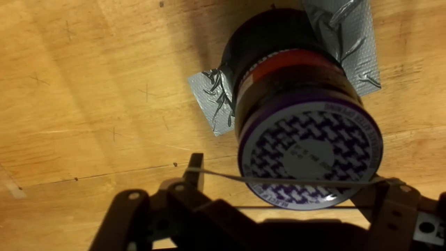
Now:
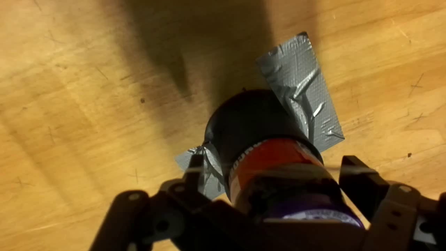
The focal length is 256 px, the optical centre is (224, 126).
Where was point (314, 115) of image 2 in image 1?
[349, 51]
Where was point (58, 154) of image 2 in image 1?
[74, 54]
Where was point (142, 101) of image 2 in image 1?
[161, 4]
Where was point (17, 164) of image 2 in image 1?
[35, 57]
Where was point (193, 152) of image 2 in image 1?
[208, 75]
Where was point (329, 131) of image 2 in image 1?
[364, 76]
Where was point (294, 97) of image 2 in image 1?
[329, 24]
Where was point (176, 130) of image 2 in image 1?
[193, 46]
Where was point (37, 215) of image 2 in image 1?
[51, 117]
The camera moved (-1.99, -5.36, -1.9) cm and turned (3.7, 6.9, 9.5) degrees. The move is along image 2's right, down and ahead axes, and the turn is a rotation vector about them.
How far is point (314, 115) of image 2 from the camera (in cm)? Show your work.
In image 1: (349, 51)
Lens distortion: small
Without the rotation = (349, 51) rotated by (-3.7, -6.9, -9.5) degrees = (299, 56)
Parallax in y = 56 - 115 = -59 px
Pixels from centre = 56 - 126 = -70 px
Depth = (focal length * move down - pixels from centre * move ahead) / parallax = (256 * (-5.36) - (-70) * (-1.9)) / (-59) = (-1372.16 - 133) / (-59) = -1505.16 / (-59) = 25.5 cm
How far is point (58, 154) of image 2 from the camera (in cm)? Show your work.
In image 1: (74, 54)
Lens distortion: small
Without the rotation = (74, 54) rotated by (-3.7, -6.9, -9.5) degrees = (22, 96)
Parallax in y = 96 - 154 = -58 px
Pixels from centre = 96 - 126 = -30 px
Depth = (focal length * move down - pixels from centre * move ahead) / parallax = (256 * (-5.36) - (-30) * (-1.9)) / (-58) = (-1372.16 - 57) / (-58) = -1429.16 / (-58) = 24.6 cm
